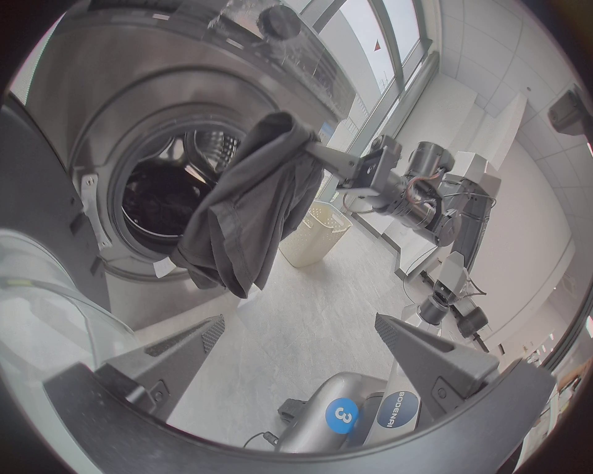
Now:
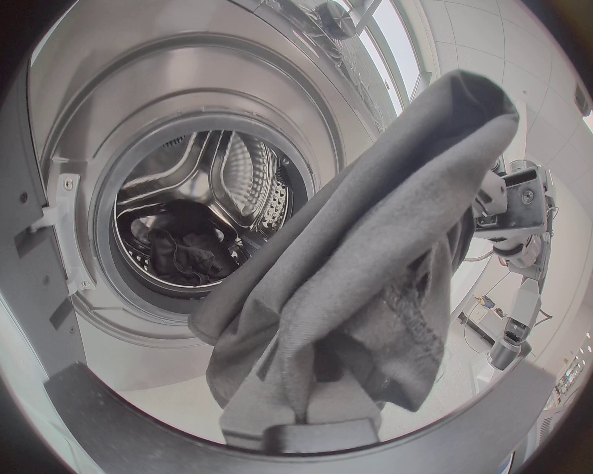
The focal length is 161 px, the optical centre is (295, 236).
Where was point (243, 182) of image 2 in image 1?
[214, 147]
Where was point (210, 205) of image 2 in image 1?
[186, 167]
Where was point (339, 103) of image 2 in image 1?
[283, 93]
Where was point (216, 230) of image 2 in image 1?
[193, 188]
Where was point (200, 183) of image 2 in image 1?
[177, 149]
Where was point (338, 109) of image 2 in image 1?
[282, 97]
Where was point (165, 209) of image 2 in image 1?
[148, 175]
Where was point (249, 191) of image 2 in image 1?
[220, 154]
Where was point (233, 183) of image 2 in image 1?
[206, 146]
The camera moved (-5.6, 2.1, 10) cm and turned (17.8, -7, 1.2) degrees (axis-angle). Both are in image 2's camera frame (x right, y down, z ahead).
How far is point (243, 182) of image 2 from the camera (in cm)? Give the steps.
Same point in image 1: (214, 147)
Lens distortion: too large to triangulate
Depth ≈ 48.8 cm
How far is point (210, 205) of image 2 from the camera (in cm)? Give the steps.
Same point in image 1: (186, 167)
Lens distortion: too large to triangulate
Depth ≈ 43.9 cm
